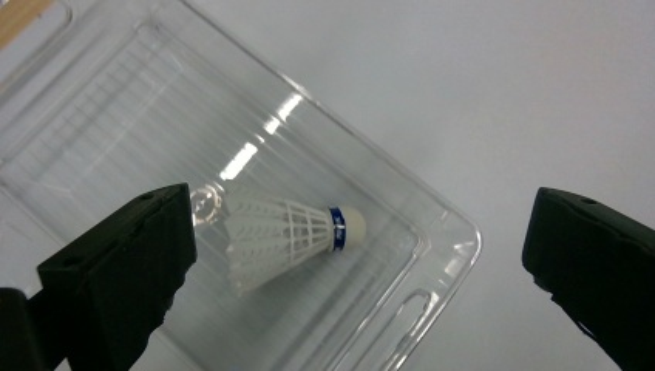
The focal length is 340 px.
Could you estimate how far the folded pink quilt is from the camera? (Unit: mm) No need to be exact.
Not found

